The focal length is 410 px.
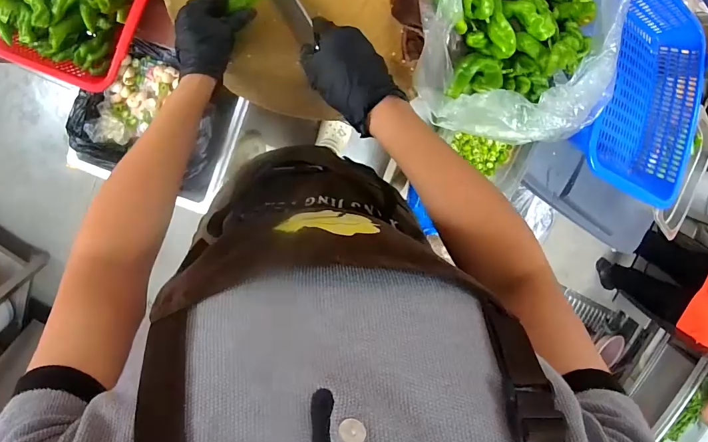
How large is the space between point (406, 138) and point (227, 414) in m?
0.278

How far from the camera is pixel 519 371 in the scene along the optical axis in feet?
0.633

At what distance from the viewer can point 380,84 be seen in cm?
37.6

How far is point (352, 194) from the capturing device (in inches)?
18.60

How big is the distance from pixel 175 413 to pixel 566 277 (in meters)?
2.216

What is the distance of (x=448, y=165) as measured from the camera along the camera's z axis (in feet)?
1.185

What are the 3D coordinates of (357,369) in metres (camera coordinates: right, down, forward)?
(0.003, 0.071, 0.188)

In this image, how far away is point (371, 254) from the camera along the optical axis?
0.853ft

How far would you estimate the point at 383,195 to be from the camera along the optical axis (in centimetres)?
49.4

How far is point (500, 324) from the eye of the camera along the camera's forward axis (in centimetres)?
22.1

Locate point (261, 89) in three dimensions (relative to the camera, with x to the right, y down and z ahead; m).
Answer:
(-0.114, -0.165, 0.488)

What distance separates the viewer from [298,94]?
49.0cm

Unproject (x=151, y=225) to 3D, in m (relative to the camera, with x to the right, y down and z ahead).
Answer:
(-0.178, 0.006, 0.331)

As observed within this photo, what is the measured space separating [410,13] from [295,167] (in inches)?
10.01

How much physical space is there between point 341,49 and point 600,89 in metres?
0.337

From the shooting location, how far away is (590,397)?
0.209 meters
